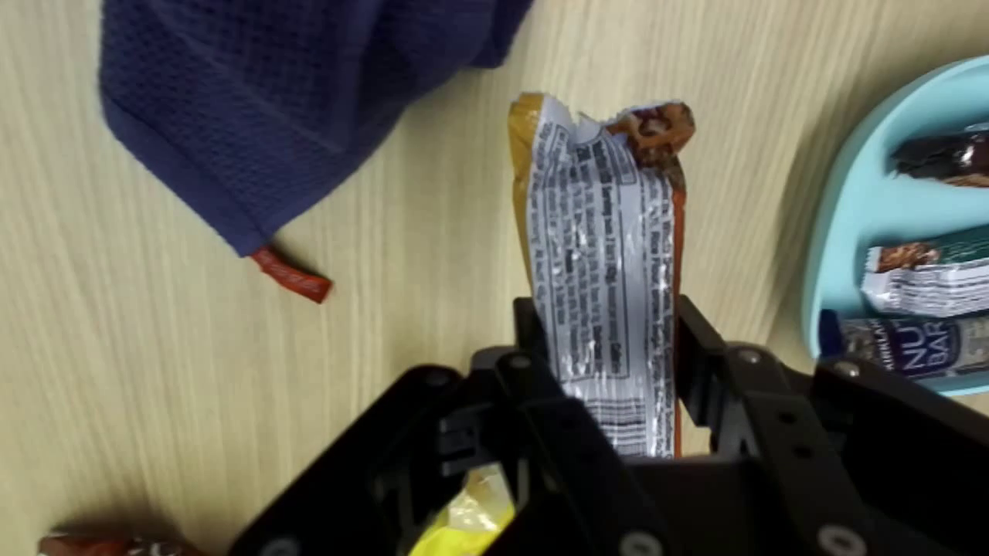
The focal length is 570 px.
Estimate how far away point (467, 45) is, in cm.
21.4
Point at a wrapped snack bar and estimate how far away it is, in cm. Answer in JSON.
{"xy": [603, 232], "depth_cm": 14.3}
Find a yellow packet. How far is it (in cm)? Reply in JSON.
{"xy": [463, 529], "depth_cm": 27.0}
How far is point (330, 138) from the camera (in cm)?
19.4
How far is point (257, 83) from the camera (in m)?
0.17
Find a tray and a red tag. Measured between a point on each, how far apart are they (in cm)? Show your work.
Tray: pixel (838, 208), depth ≈ 26.7 cm
Red tag: pixel (297, 279), depth ≈ 28.2 cm
Offset across the image ≈ 26.2 cm
Depth offset = 28.2 - 26.7 = 1.5 cm
Straight-line distance = √(offset across the image² + depth offset²) = √(26.2² + 1.5²) = 26.2 cm
